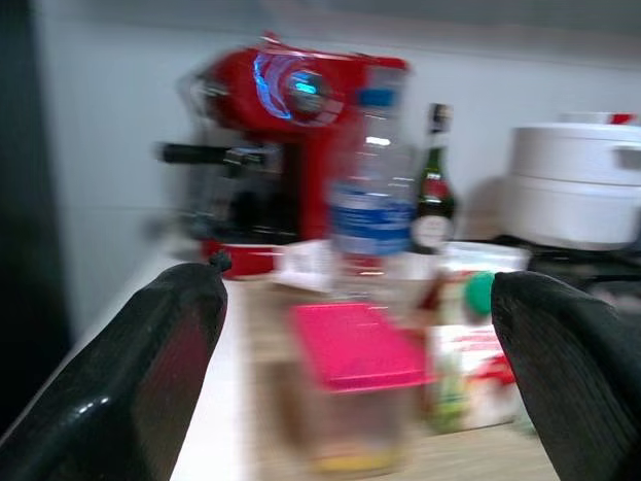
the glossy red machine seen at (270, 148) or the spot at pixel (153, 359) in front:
The spot at pixel (153, 359)
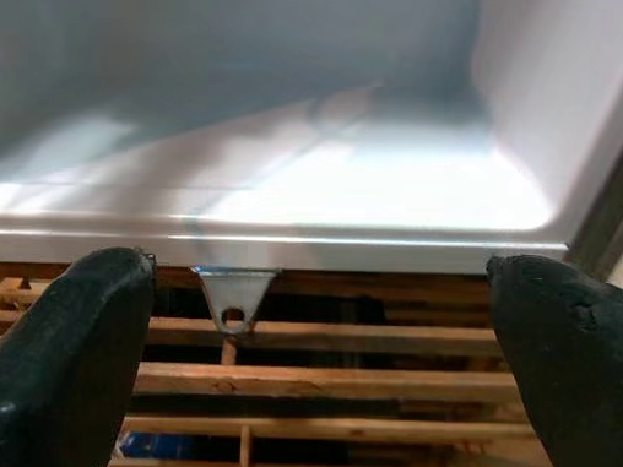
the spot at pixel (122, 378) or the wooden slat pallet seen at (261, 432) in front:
The spot at pixel (122, 378)
